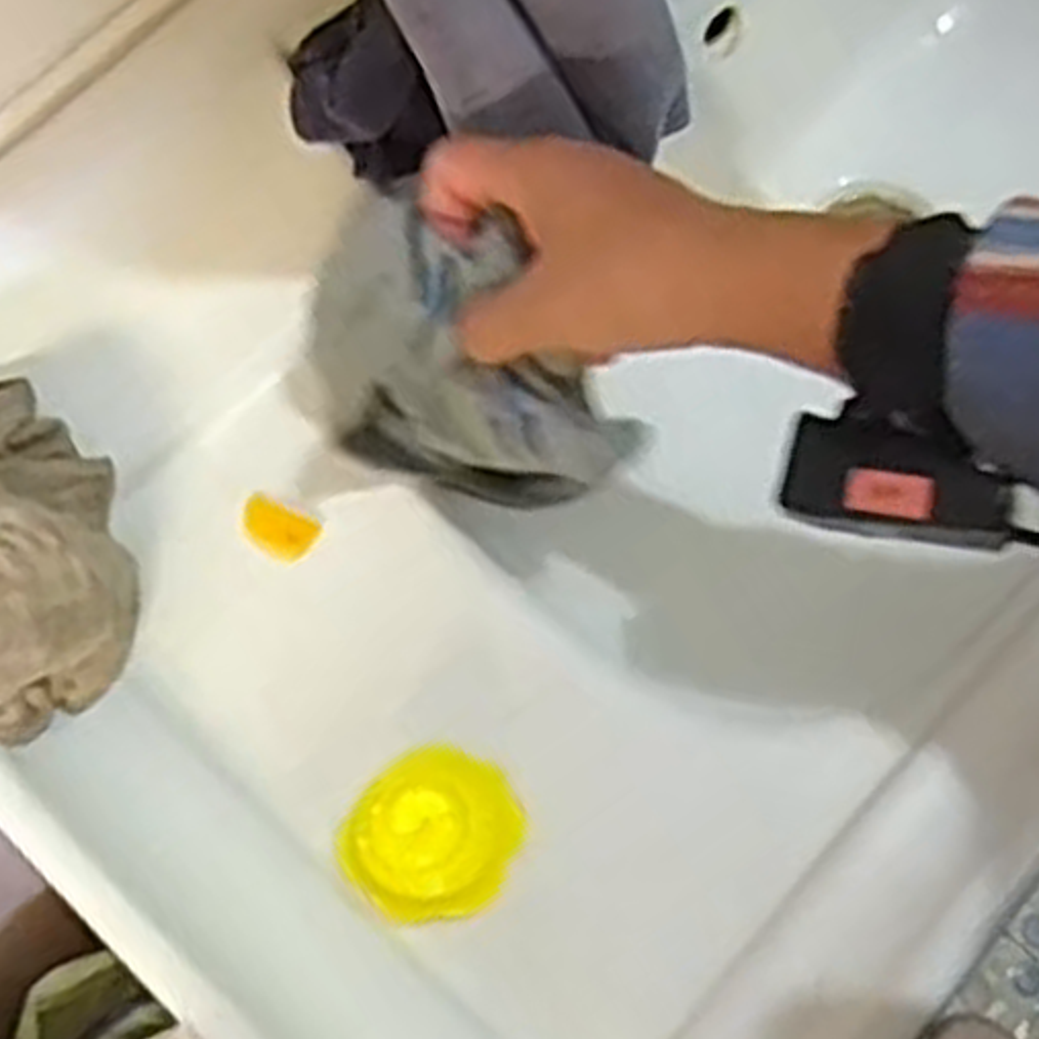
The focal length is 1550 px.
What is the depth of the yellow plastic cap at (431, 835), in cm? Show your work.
Edges: (336, 835), (526, 835)
True span ≈ 7.0 cm
Span in pixels = 526 - 336 = 190 px
Depth = focal length * true span / span in pixels = 1550 * 7.0 / 190 = 57.1 cm
